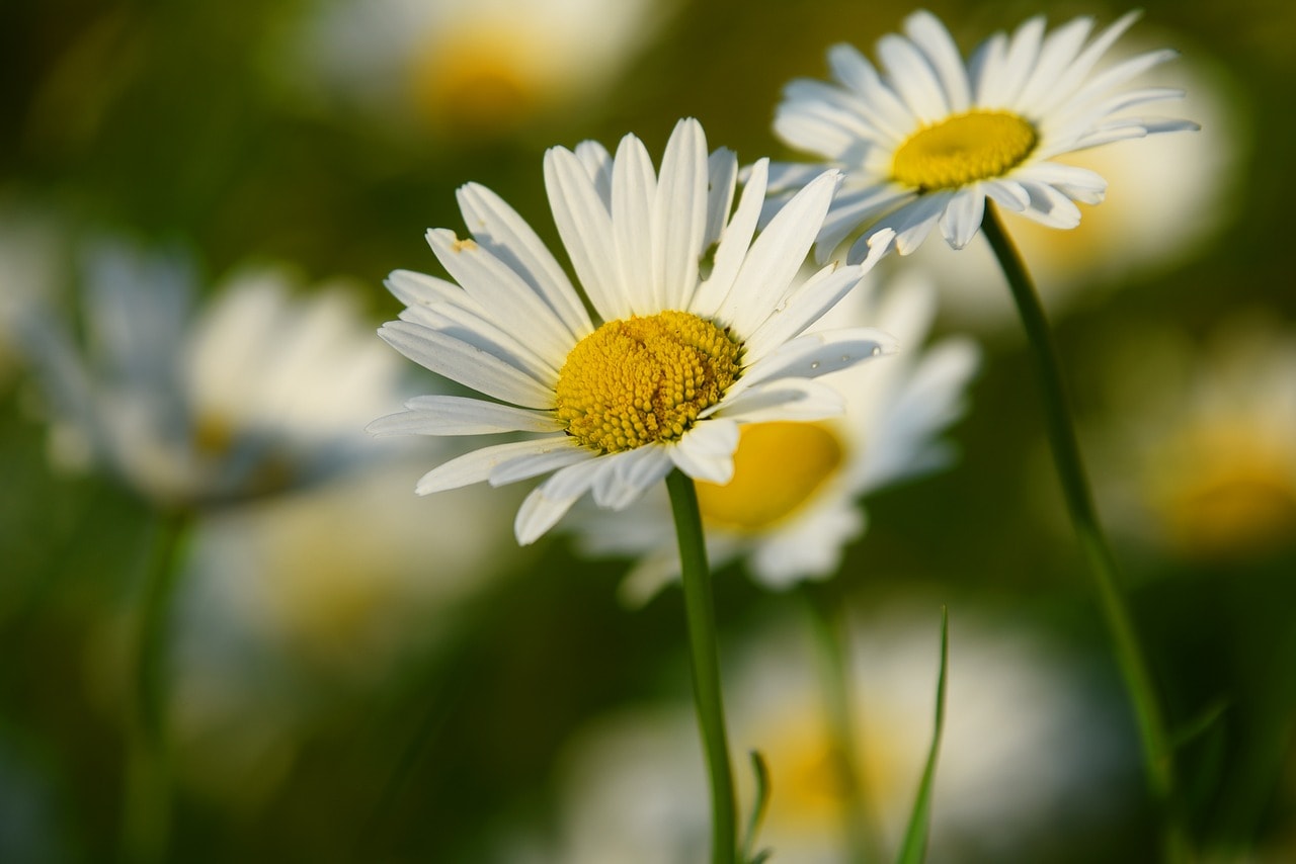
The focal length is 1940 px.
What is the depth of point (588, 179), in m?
0.18
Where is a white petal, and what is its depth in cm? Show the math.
Location: (462, 419)
Edge pixels: (366, 426), (560, 421)
Size in pixels = sqrt((560 - 366)**2 + (426 - 421)**2) = 194 px
True size ~ 1.7 cm
Distance = focal length * true size / size in pixels = 1940 * 1.7 / 194 = 17.0 cm
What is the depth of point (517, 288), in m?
0.18
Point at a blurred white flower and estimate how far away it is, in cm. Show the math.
Location: (964, 127)
Edge pixels: (774, 170), (1175, 88)
Size in pixels = sqrt((1175 - 774)**2 + (170 - 88)**2) = 409 px
True size ~ 4.0 cm
Distance = focal length * true size / size in pixels = 1940 * 4.0 / 409 = 19.0 cm
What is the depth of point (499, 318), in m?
0.18
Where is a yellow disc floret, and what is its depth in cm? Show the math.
Location: (644, 379)
Edge pixels: (558, 414), (736, 342)
Size in pixels = sqrt((736 - 558)**2 + (414 - 342)**2) = 192 px
True size ~ 1.7 cm
Distance = focal length * true size / size in pixels = 1940 * 1.7 / 192 = 17.2 cm
